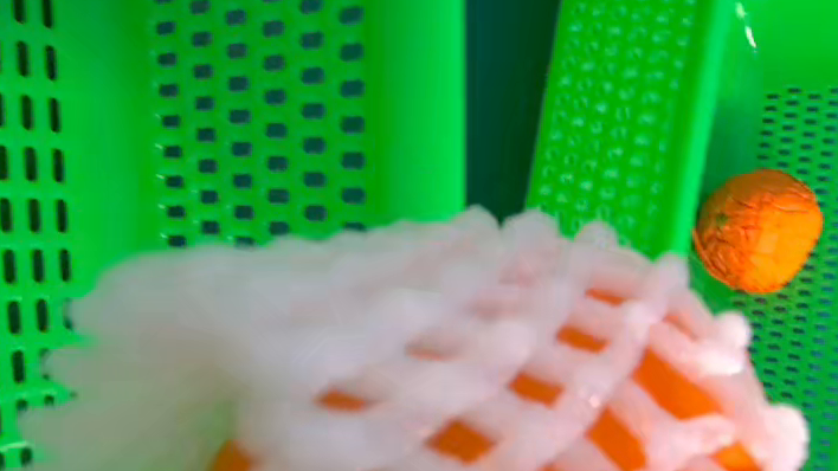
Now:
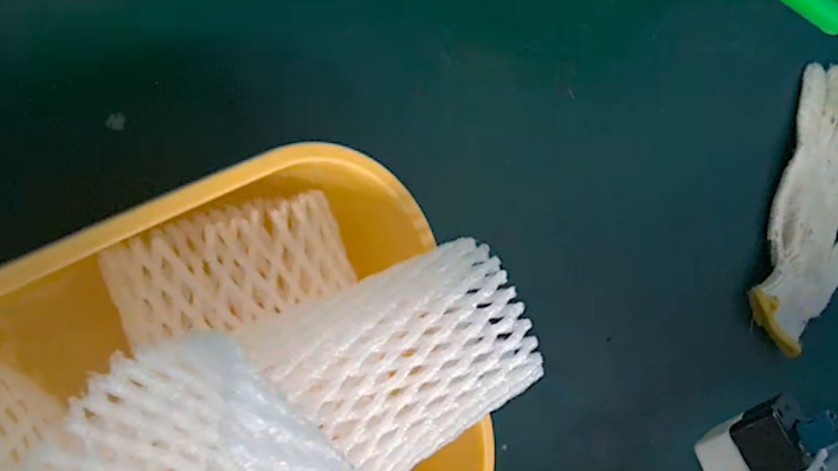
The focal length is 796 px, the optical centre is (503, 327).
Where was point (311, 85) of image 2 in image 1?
out of view
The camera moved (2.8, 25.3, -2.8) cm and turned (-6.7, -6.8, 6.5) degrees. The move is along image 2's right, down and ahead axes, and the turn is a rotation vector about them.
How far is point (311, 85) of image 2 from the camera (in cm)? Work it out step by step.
Match in image 1: out of view, so can't triangulate
Estimated depth ≈ 31.7 cm
